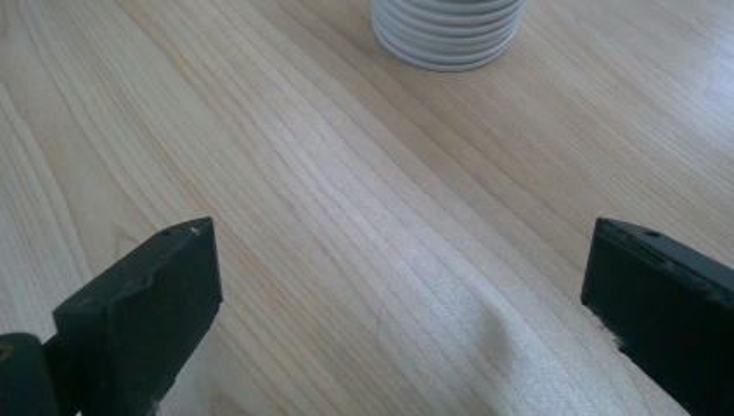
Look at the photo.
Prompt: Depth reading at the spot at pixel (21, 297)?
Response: 13.1 cm

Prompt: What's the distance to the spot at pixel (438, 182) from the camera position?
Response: 15.1 cm

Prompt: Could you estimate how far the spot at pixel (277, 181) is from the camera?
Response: 15.1 cm

